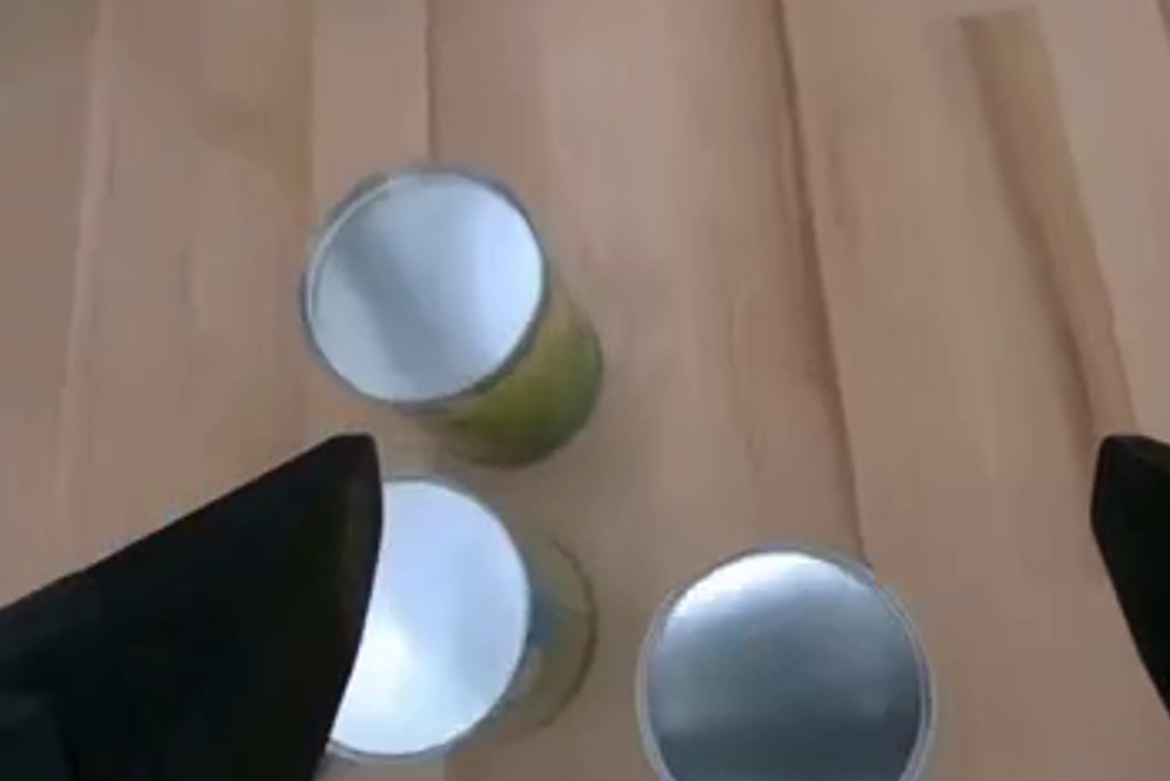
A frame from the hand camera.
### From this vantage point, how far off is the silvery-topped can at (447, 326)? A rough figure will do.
about 11 inches

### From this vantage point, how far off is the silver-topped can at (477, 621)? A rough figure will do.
about 10 inches

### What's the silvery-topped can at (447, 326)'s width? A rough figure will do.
about 2 inches

